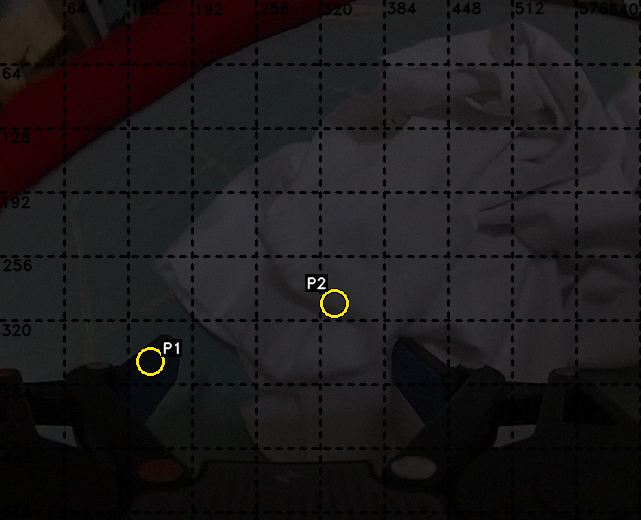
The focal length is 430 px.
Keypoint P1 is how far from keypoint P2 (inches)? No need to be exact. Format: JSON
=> {"result_in": 3}
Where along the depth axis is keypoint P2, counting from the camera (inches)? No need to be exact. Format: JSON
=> {"result_in": 6}
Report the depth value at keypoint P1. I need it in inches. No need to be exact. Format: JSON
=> {"result_in": 5}
